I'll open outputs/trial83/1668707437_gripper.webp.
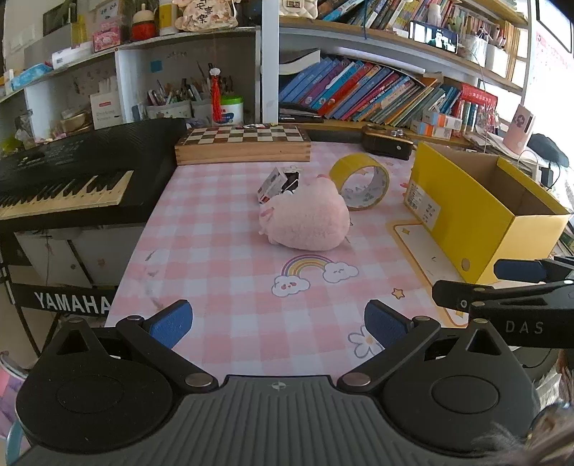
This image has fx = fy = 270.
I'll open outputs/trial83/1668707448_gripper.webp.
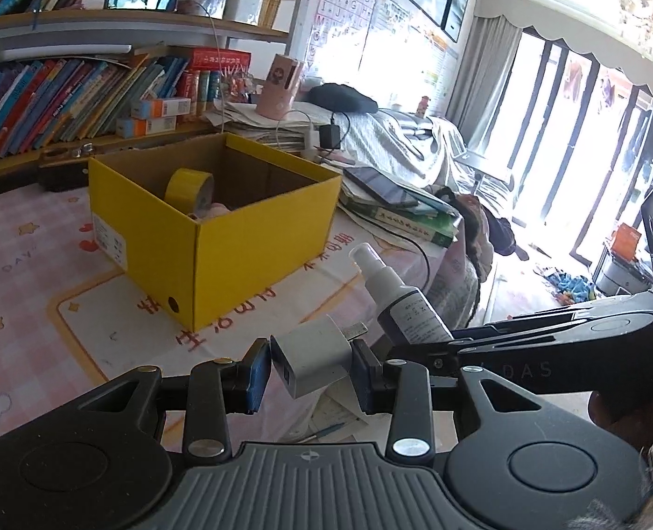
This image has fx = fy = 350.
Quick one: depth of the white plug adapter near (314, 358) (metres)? 0.134 m
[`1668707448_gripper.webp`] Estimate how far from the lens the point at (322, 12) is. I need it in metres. 1.271 m
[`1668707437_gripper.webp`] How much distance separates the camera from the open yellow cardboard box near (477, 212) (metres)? 0.266 m
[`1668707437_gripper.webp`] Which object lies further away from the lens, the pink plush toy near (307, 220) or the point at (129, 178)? the point at (129, 178)
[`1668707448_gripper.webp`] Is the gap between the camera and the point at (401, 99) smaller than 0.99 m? no
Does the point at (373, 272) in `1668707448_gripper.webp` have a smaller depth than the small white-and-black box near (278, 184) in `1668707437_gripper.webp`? yes
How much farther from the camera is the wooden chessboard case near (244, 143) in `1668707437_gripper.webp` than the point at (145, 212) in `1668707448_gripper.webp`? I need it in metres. 0.239 m
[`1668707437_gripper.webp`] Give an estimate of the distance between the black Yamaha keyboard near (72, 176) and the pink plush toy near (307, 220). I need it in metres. 0.553 m
